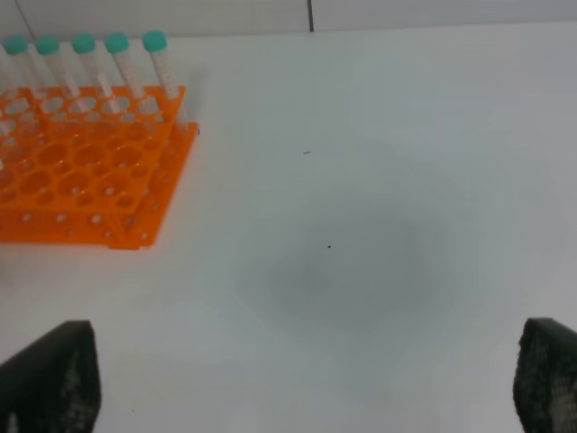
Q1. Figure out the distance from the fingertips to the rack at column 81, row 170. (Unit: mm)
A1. 417

